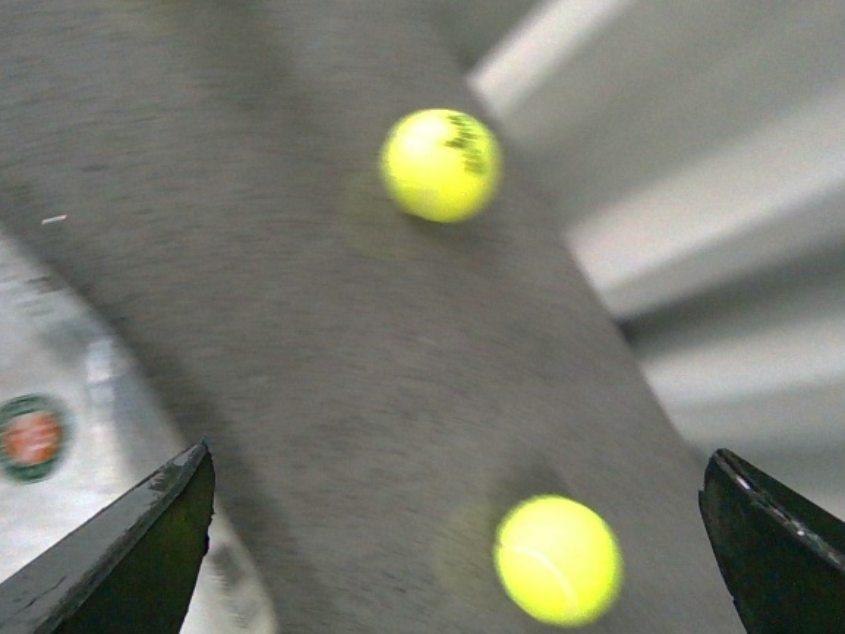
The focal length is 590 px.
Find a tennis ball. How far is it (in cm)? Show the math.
Location: (558, 558)
Edges: (558, 497), (558, 624)
Size in the image = 624 - 497 = 127 px
True size ≈ 6.6 cm
Distance = focal length · true size / size in the image = 590 · 6.6 / 127 = 30.7 cm
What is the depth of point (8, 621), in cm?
6.1
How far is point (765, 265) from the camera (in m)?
0.397
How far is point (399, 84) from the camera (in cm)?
41.5
